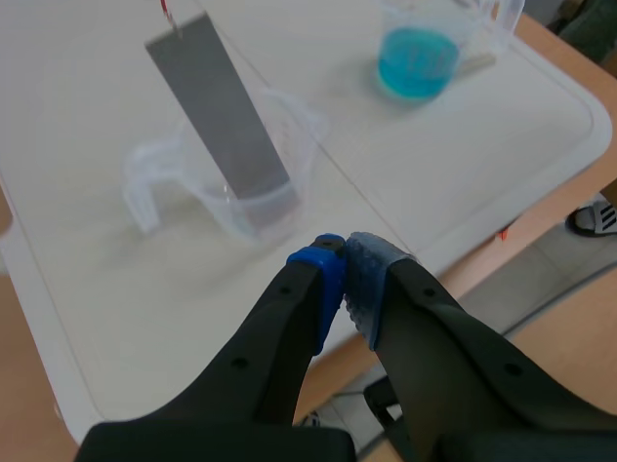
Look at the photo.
The surface at x=57, y=98 — depth? [millimetres] Reply in plain English. Around 375mm.
Find the distance between the surface at x=454, y=117 and the camera. [millimetres] Reply in plain English. It's about 370mm away.
I want to know how far the surface at x=351, y=272 is from the camera. [millimetres] Reply in plain English. Close to 127mm.
Find the depth of the surface at x=94, y=77. [millimetres] Reply in plain English. I'd say 388mm.
For my depth test, please say which of the surface at x=239, y=317 and the surface at x=436, y=408 is the farther object. Reply in plain English. The surface at x=239, y=317 is more distant.
Tell me the distance from the viewpoint to the surface at x=195, y=335. [millimetres] Reply in plain English. Somewhere near 275mm.
I'd like to know the distance between the surface at x=454, y=117 and the surface at x=239, y=317. [millimetres] Reply in plain English. Around 273mm, point to point.
